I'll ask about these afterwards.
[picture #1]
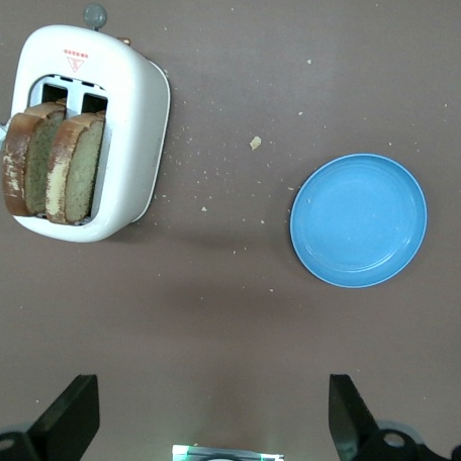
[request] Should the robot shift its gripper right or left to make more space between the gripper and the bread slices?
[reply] right
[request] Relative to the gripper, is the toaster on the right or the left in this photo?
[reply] left
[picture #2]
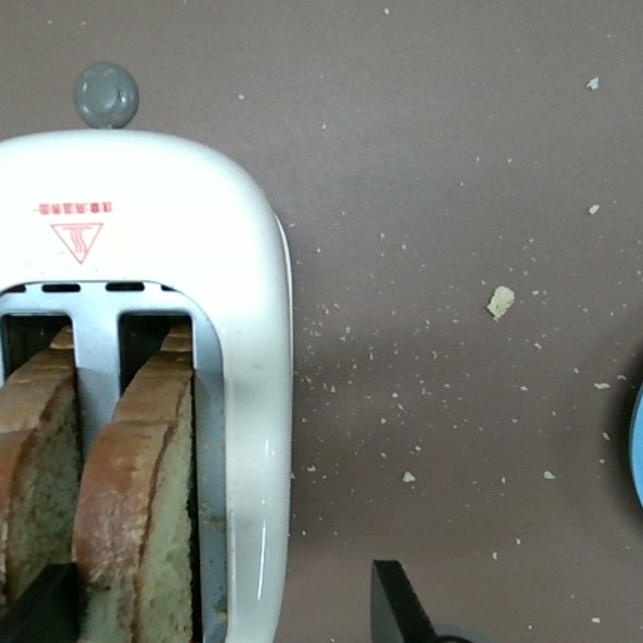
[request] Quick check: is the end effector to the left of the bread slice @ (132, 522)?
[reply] no
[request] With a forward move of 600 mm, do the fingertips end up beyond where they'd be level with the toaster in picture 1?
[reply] yes
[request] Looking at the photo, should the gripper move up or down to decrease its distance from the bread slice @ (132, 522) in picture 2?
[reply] up
